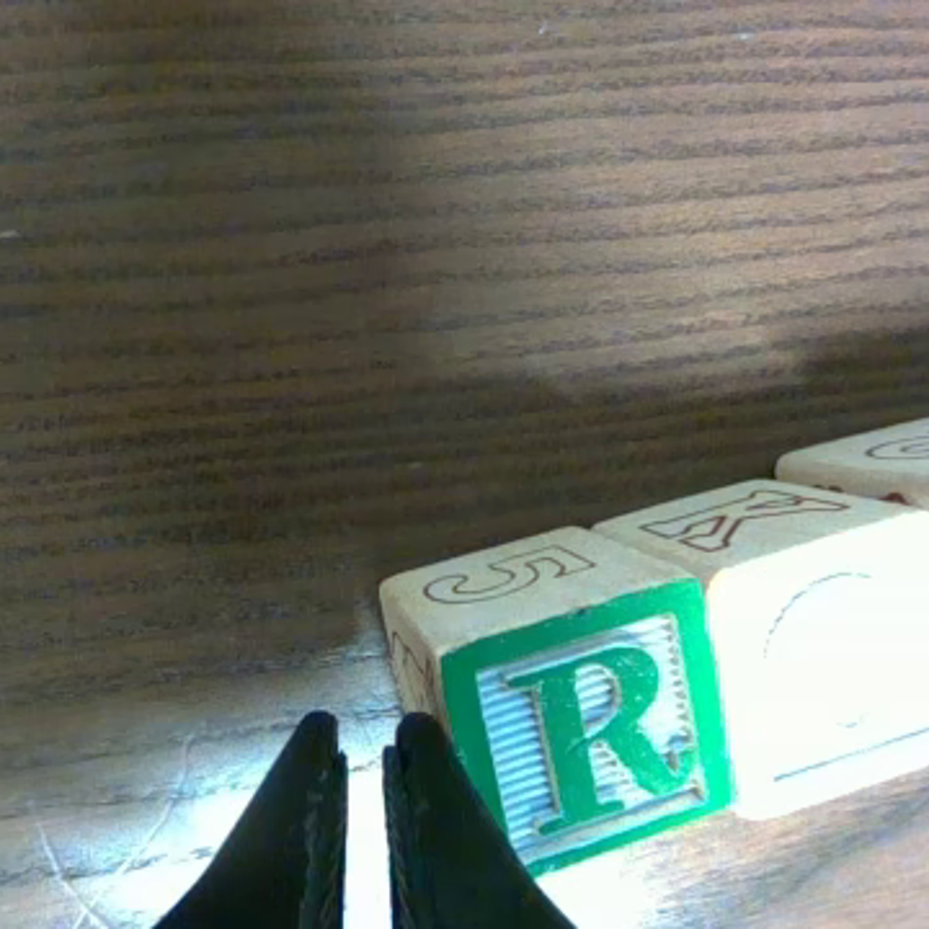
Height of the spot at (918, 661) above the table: 0.03 metres
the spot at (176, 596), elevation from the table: 0.00 metres
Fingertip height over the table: 0.02 metres
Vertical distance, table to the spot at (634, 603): 0.03 metres
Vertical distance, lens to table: 0.11 metres
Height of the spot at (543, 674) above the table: 0.03 metres
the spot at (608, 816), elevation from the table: 0.03 metres
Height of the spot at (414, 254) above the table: 0.00 metres
